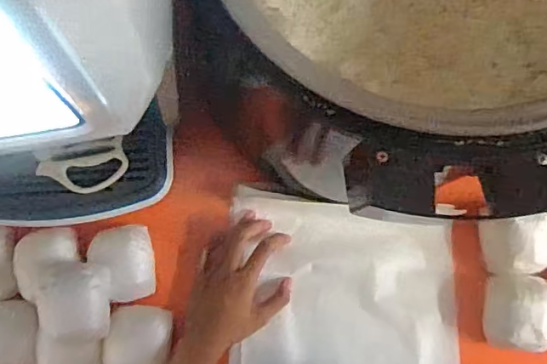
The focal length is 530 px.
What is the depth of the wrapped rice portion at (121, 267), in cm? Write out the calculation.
Opposite edges: (120, 225), (120, 304)
Real span ≈ 9.0 cm
Apparent span = 304 − 225 = 79 px
Distance = focal length × real span / apparent span = 530 × 9.0 / 79 = 60.4 cm
